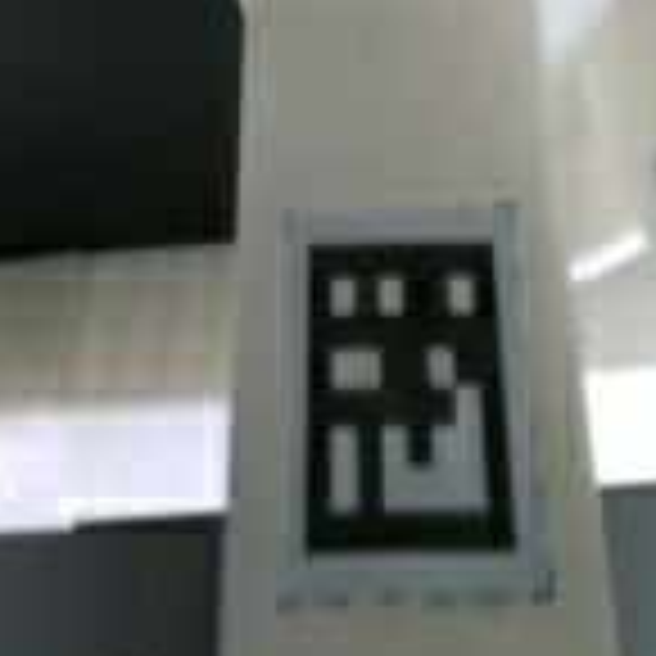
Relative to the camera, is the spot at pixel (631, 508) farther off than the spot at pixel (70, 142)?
yep
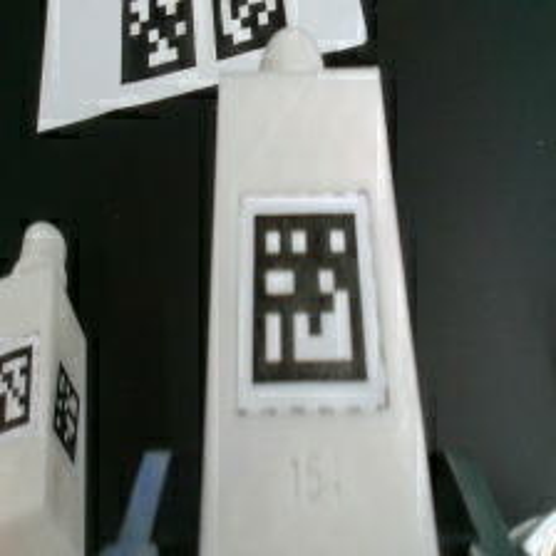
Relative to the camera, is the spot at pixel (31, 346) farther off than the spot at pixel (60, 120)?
nope
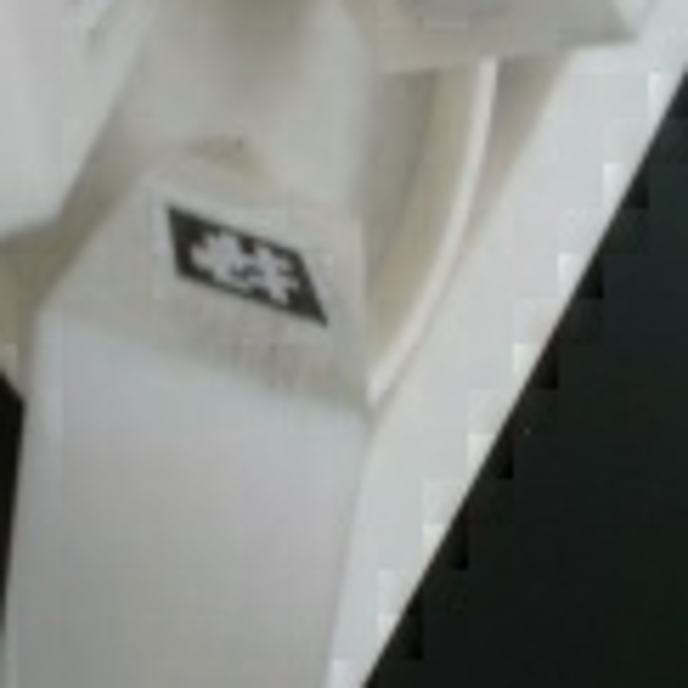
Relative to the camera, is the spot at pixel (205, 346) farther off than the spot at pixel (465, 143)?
nope
